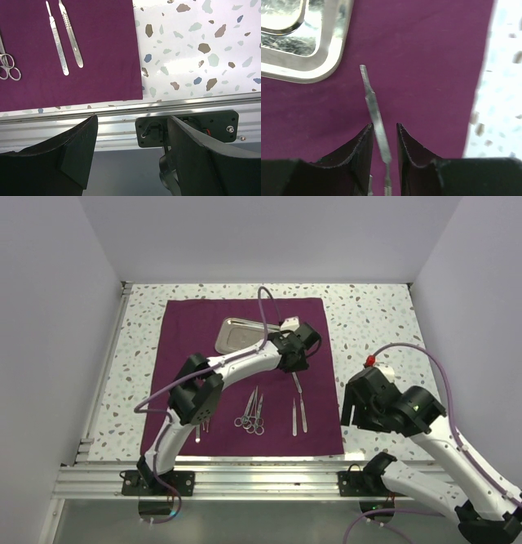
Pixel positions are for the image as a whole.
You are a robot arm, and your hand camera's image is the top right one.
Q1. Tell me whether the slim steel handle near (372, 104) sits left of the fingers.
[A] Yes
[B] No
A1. [A] Yes

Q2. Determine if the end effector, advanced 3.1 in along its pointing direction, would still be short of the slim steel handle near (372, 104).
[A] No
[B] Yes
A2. [A] No

